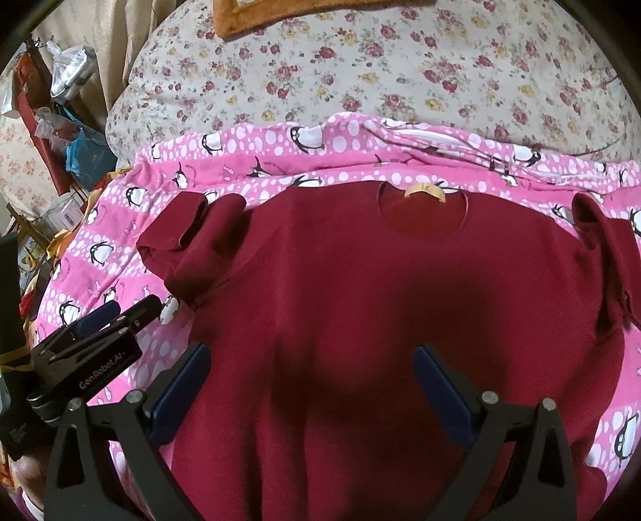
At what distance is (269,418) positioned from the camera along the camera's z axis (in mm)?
134

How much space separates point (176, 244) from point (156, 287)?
67 millimetres

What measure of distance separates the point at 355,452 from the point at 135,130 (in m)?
0.795

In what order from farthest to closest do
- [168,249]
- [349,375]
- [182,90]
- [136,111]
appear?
[136,111], [182,90], [168,249], [349,375]

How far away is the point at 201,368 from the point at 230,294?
0.369 ft

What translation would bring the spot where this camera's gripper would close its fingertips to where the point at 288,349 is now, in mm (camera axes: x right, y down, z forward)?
(-15, 15, 32)

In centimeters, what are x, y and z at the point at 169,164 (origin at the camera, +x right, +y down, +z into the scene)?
(-30.1, -23.5, 42.9)

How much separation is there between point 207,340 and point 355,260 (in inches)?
5.51

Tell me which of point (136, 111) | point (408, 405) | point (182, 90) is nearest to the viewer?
point (408, 405)

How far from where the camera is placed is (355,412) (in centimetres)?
13.1

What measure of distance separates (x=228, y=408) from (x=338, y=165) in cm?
31.7

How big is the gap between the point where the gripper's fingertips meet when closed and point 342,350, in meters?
0.038

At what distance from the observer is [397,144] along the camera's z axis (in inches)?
11.05

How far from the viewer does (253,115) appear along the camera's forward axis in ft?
1.164

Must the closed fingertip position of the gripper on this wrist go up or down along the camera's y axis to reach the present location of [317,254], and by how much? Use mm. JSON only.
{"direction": "up", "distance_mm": 53}

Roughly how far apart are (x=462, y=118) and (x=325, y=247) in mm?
267

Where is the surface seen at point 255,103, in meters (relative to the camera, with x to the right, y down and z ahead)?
(-0.095, -0.299, 0.348)

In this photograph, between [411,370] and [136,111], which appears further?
[136,111]

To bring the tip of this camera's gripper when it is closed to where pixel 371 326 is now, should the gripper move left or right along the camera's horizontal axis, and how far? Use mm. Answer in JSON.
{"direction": "right", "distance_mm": 42}

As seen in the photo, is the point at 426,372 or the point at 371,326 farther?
the point at 371,326

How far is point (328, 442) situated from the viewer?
0.122m

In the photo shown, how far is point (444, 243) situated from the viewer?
19.5 centimetres

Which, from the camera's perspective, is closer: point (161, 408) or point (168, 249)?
point (161, 408)

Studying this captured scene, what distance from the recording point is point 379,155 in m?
0.297

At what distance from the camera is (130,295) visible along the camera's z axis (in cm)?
28.1

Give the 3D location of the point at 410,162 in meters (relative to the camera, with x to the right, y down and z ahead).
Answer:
(0.138, -0.152, 0.293)

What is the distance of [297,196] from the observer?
281mm
